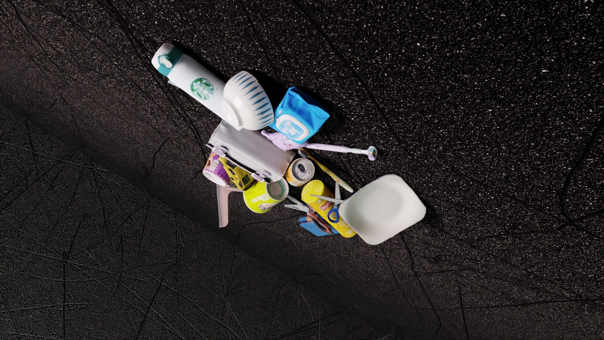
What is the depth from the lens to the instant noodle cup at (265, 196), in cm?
130.8
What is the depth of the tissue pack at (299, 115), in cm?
84.6
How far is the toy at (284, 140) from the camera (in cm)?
97.2
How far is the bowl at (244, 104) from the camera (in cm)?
84.1
